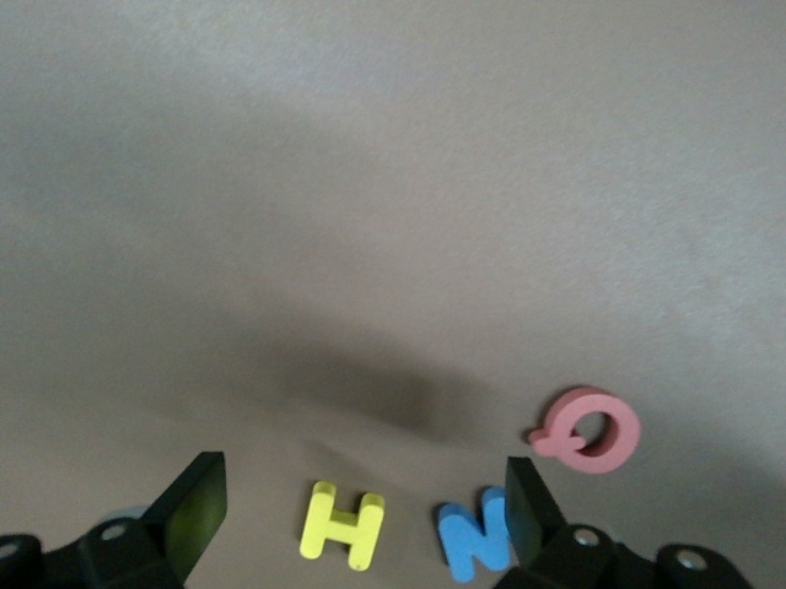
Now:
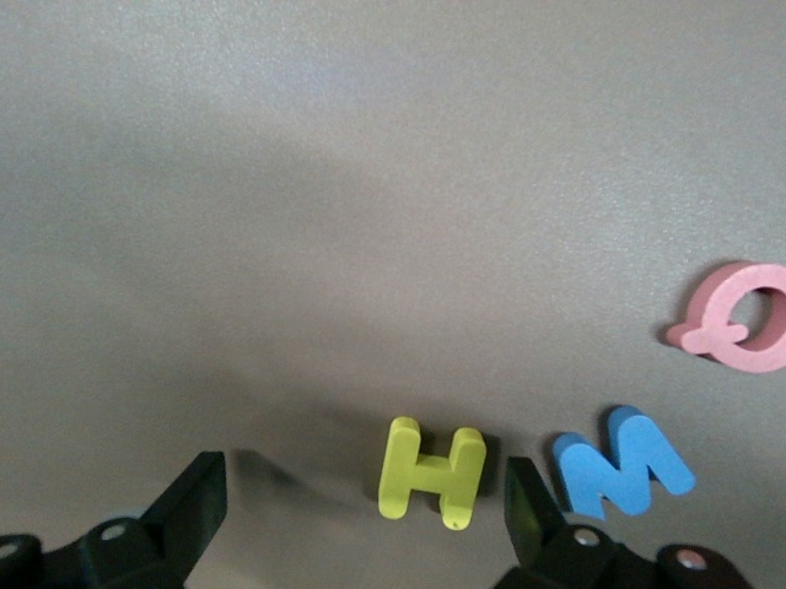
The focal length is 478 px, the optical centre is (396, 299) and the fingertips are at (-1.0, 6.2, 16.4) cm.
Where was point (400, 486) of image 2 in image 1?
[317, 535]
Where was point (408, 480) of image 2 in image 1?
[323, 531]
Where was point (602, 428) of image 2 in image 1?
[477, 503]
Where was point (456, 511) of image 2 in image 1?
[358, 557]
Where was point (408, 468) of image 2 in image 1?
[323, 522]
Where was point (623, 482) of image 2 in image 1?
[489, 546]
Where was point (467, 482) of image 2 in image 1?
[367, 537]
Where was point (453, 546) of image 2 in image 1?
[356, 581]
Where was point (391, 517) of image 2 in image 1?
[308, 557]
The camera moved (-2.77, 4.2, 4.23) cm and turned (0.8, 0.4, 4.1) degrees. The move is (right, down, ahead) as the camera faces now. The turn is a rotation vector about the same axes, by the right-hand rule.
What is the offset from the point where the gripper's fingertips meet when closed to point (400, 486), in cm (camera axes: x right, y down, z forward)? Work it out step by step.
In image 1: (317, 535)
Lens distortion: small
Without the rotation = (317, 535) rotated by (-0.8, -0.4, -4.1) degrees = (330, 549)
Shift in x = 330 - 400 = -70 px
Pixels from centre = 330 - 396 = -66 px
Depth = (focal length × move right - pixels from centre × move ahead) / shift = (478 × (-2.77) - (-66) × 4.23) / (-70) = (-1324.06 - (-279.18)) / (-70) = -1044.88 / (-70) = 14.9 cm
Right of the camera = (x - centre x) × depth / focal length = (400 - 396) × 14.9 / 478 = 0.1 cm
Down from the camera = (y - centre y) × depth / focal length = (486 - 299) × 14.9 / 478 = 5.8 cm
Offset = (right, down, depth) - fingertips = (0.1, 5.8, 14.9) - (-1.0, 6.2, 16.4) = (1.1, -0.4, -1.5) cm
Between the fingers? yes
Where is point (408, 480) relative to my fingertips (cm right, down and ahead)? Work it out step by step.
In image 1: (323, 531)
Lens distortion: small
Without the rotation = (323, 531) rotated by (-0.8, -0.4, -4.1) degrees = (336, 544)
Shift in x = 336 - 408 = -72 px
Pixels from centre = 336 - 396 = -60 px
Depth = (focal length × move right - pixels from centre × move ahead) / shift = (478 × (-2.77) - (-60) × 4.23) / (-72) = (-1324.06 - (-253.8)) / (-72) = -1070.26 / (-72) = 14.9 cm
Right of the camera = (x - centre x) × depth / focal length = (408 - 396) × 14.9 / 478 = 0.4 cm
Down from the camera = (y - centre y) × depth / focal length = (480 - 299) × 14.9 / 478 = 5.6 cm
Offset = (right, down, depth) - fingertips = (0.4, 5.6, 14.9) - (-1.0, 6.2, 16.4) = (1.4, -0.6, -1.5) cm
Between the fingers? yes
